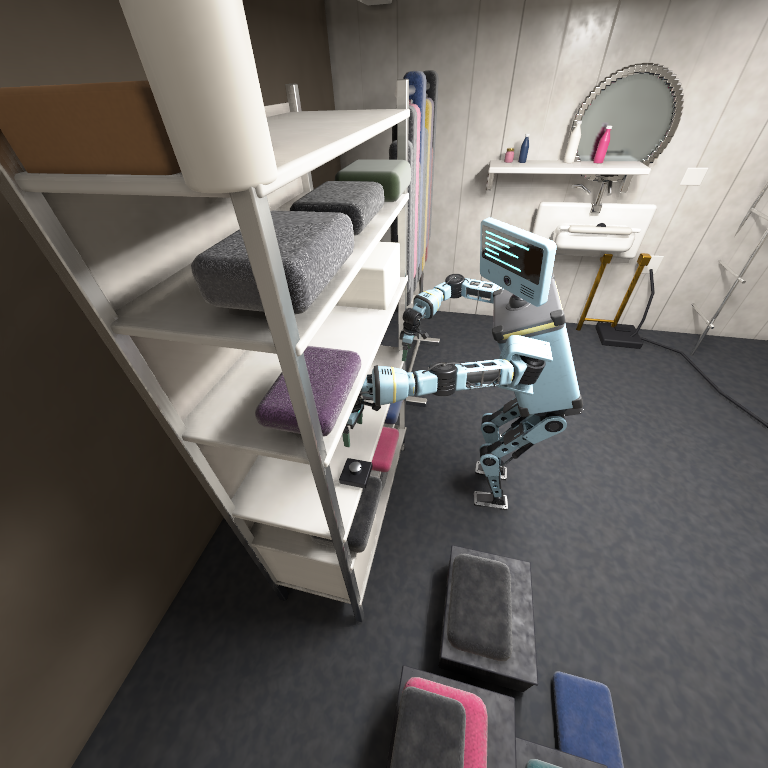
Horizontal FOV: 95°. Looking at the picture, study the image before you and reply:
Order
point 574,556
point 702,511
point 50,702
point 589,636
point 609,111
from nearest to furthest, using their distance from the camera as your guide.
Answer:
point 50,702, point 589,636, point 574,556, point 702,511, point 609,111

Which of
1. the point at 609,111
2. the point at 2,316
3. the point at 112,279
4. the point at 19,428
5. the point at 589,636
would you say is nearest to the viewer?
the point at 112,279

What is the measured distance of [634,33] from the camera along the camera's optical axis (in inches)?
87.49

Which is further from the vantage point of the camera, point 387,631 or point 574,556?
point 574,556

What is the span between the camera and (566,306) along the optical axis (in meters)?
3.47

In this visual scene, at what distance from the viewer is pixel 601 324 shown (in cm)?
339.7

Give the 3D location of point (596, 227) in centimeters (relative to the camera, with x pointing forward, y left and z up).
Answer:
(261.8, -159.0, 117.1)

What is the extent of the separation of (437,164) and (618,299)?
208.5 centimetres

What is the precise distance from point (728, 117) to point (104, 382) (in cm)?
395.4

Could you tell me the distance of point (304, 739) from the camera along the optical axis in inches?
54.72

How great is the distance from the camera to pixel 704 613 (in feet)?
5.44

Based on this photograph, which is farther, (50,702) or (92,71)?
(50,702)

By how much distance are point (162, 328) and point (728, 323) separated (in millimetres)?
4423

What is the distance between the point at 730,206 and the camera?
8.750ft

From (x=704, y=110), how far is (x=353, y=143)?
3.08 meters

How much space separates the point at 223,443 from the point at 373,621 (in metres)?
1.31

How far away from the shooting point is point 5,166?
1.684 ft

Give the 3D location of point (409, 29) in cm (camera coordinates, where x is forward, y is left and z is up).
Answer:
(245.2, -17.9, 248.3)

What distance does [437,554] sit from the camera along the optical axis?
1904 mm

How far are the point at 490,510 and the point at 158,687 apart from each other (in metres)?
1.80

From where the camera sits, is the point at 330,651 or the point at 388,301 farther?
the point at 330,651

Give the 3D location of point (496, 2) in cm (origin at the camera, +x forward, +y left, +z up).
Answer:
(227.4, -73.1, 247.9)

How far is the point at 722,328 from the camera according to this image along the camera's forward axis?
3.26m
